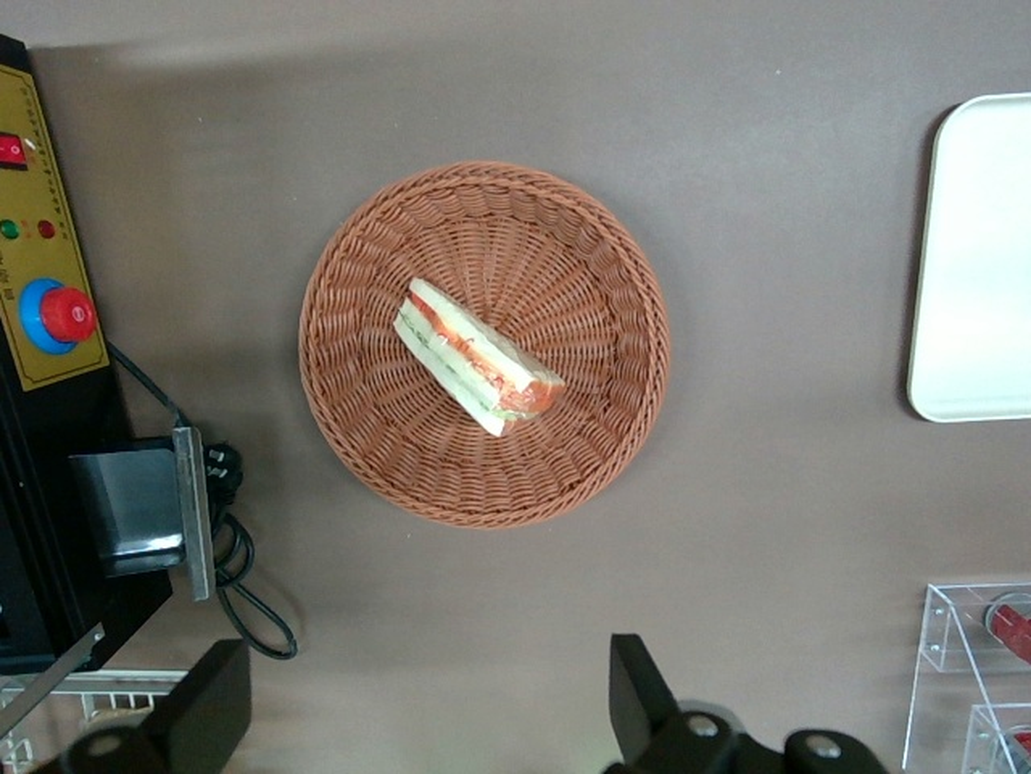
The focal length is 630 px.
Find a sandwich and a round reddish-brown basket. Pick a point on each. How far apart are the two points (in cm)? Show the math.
Sandwich: at (476, 360), depth ≈ 44.6 cm
Round reddish-brown basket: at (372, 405), depth ≈ 54.8 cm
Gap in the image plane ≈ 10.3 cm
Depth gap = 54.8 - 44.6 = 10.2 cm
Distance = √(gap in the image plane² + depth gap²) = √(10.3² + 10.2²) = 14.5 cm
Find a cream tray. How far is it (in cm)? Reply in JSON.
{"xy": [975, 260], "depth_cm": 51.8}
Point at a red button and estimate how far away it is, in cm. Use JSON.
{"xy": [49, 308], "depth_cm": 46.5}
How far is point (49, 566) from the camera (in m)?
0.455
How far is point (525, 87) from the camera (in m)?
0.495
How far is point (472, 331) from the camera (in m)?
0.456
